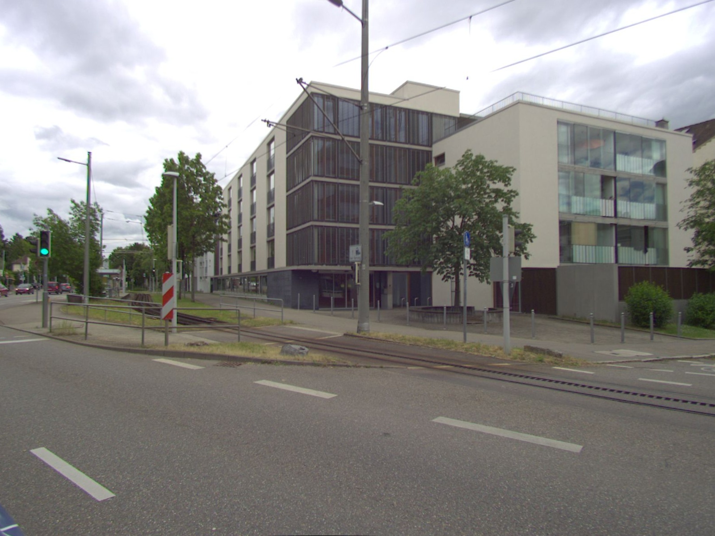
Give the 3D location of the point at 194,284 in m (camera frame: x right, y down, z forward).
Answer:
(-26.98, 2.72, 71.87)

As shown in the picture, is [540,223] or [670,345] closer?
[670,345]

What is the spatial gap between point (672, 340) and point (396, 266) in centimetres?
1504

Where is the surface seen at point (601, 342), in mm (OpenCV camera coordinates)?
(7311, 2178, 14006)

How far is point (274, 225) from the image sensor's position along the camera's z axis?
115 ft

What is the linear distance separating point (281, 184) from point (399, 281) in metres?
11.2

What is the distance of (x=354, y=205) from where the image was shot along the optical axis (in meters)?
28.4

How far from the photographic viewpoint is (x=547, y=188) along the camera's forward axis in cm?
2488

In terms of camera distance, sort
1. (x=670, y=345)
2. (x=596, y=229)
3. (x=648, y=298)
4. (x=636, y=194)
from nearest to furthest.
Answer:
(x=670, y=345), (x=648, y=298), (x=596, y=229), (x=636, y=194)

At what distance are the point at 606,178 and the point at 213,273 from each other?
164 ft

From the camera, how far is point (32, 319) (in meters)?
15.8

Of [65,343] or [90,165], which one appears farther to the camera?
[90,165]

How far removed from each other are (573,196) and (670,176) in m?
8.95

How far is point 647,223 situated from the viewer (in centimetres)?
2841

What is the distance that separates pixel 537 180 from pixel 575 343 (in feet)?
44.8

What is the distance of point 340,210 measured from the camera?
27.9 meters

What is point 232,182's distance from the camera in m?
51.8

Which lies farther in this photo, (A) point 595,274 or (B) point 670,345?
(A) point 595,274

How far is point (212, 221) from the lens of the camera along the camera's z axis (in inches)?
1221

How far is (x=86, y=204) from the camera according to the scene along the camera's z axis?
89.6 ft

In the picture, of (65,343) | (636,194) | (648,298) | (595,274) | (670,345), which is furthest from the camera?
(636,194)

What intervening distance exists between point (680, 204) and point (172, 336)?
31742 millimetres

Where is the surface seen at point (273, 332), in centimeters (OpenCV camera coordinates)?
(-267, 196, 1384)
